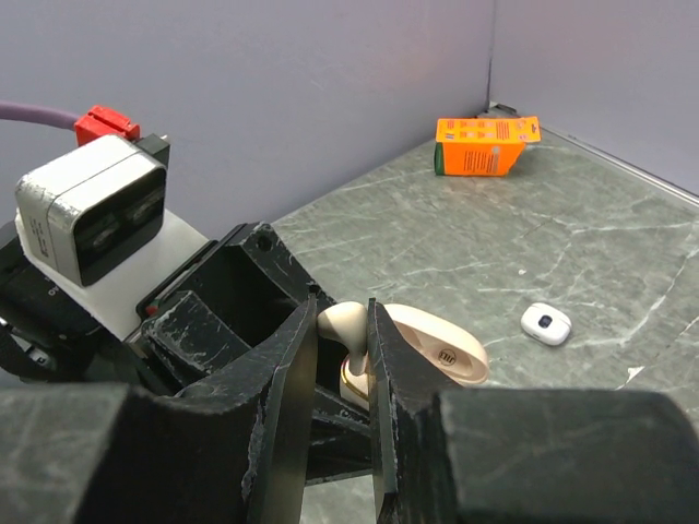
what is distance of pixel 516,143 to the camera 26.5 in
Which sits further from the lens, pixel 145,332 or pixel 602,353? Pixel 602,353
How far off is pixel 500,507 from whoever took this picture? 1.1 in
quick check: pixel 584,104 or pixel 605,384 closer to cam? Pixel 605,384
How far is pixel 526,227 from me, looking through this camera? 25.2 in
